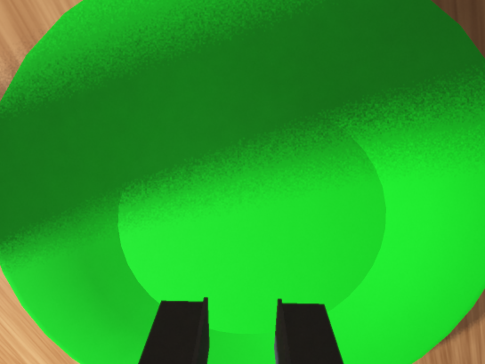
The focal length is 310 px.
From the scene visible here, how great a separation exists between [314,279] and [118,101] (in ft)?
0.453

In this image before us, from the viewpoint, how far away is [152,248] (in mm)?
169

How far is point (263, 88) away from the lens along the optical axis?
0.137 metres

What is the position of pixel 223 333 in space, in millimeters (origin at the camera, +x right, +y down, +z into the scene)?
(-12, 95, 193)

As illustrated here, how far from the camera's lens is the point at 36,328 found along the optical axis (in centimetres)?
19.4

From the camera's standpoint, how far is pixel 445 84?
0.127 meters

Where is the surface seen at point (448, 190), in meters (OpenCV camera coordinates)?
(0.099, 0.004, 0.150)

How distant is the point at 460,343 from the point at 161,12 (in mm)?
263

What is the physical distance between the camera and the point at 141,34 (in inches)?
4.70

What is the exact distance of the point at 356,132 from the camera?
146 millimetres

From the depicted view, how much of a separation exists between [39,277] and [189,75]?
12.7 cm

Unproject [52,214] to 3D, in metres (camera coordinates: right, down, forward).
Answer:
(-0.091, 0.016, 0.150)

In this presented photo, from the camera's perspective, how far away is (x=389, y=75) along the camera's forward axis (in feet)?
0.424

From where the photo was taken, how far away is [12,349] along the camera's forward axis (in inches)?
7.87

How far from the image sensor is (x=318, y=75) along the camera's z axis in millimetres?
133
